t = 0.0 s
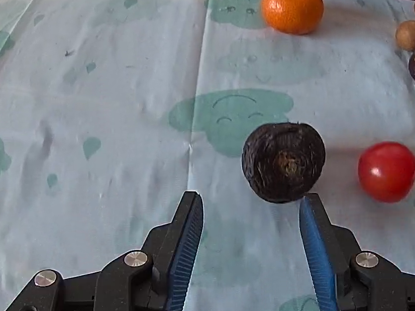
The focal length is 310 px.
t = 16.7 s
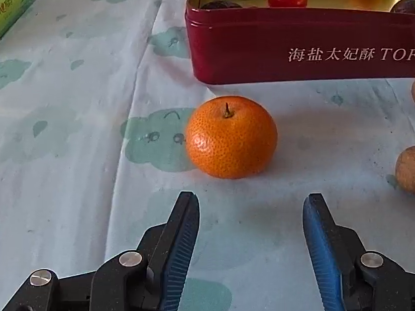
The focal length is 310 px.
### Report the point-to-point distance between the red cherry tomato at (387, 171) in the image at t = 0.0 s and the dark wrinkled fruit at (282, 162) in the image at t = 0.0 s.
Taking depth into account, the red cherry tomato at (387, 171) in the image at t = 0.0 s and the dark wrinkled fruit at (282, 162) in the image at t = 0.0 s are 5.0 centimeters apart.

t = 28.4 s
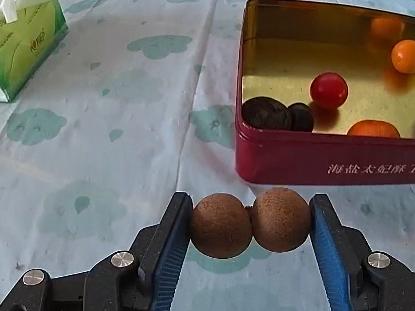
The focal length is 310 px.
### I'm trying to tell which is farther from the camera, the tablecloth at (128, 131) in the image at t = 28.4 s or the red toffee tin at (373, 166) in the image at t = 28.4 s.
Seen from the camera, of the tablecloth at (128, 131) in the image at t = 28.4 s and the red toffee tin at (373, 166) in the image at t = 28.4 s the further one is the tablecloth.

